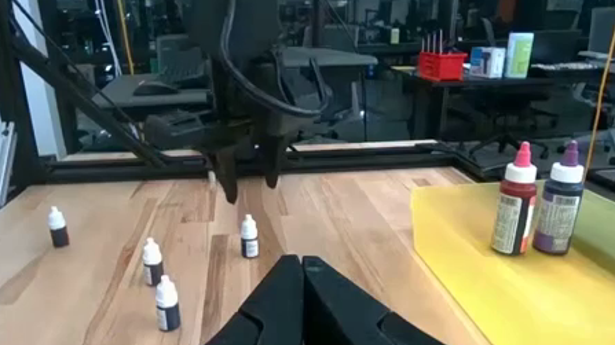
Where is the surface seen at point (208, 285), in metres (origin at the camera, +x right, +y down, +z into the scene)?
(-0.092, 0.105, 0.408)

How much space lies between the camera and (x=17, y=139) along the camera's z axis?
25.31 inches

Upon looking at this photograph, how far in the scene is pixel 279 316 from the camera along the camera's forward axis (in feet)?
0.237

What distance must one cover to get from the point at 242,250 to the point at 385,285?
148mm

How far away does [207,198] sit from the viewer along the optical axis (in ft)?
2.028

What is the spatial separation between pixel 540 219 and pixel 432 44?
7.399 feet

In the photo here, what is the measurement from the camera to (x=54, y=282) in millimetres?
403

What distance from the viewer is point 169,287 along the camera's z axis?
34.0 centimetres

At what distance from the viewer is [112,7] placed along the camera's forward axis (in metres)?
2.943

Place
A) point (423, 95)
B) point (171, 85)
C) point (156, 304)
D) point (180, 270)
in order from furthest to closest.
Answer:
point (423, 95), point (171, 85), point (180, 270), point (156, 304)

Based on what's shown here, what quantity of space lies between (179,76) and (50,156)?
0.666 metres

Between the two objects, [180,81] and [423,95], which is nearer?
[180,81]

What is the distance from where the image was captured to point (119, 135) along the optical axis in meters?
0.724

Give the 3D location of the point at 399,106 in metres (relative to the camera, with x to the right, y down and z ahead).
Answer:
(0.610, -0.441, 3.152)

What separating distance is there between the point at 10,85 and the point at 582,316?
0.737 m

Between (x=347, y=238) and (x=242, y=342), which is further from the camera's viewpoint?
(x=347, y=238)

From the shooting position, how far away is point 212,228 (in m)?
0.526

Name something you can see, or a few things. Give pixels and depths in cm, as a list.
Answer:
- bottle [248, 235]: 46.6 cm
